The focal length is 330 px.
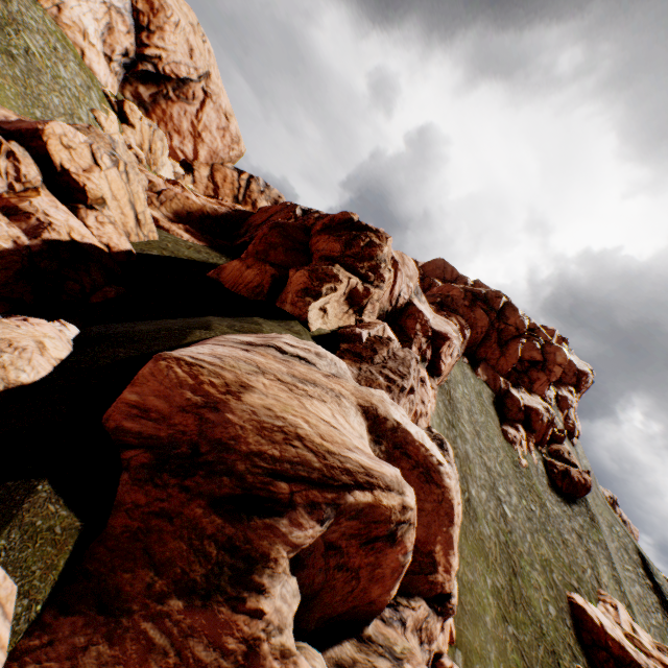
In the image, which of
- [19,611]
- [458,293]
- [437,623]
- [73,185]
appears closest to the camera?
[19,611]

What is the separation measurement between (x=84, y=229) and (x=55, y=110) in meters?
21.4

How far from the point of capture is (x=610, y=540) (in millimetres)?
58844

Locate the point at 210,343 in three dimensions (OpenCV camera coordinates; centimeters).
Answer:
(-297, 24, 802)

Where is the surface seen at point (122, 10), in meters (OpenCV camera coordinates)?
(-28.85, -44.10, 45.59)

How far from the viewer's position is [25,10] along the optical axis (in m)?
32.5

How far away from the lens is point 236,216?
146ft

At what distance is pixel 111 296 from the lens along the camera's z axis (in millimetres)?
17797

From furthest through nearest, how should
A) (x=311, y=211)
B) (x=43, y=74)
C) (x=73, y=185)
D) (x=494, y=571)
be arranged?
(x=311, y=211) → (x=43, y=74) → (x=494, y=571) → (x=73, y=185)

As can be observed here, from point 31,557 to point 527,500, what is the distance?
164 ft

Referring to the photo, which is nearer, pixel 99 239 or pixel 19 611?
pixel 19 611

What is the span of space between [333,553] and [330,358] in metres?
5.39

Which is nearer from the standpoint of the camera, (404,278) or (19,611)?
(19,611)

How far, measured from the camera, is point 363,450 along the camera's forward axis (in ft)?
18.6

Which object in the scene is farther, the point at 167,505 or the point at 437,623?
the point at 437,623

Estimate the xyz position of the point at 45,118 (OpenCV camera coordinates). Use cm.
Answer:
(-2568, -1918, 2972)

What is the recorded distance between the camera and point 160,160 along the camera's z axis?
1971 inches

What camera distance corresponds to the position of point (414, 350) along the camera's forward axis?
28859 mm

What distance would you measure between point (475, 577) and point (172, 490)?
30.4m

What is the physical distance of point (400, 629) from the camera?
621 centimetres

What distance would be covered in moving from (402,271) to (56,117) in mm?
35213

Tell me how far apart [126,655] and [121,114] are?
60.0 metres

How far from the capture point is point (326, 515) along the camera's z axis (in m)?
4.54
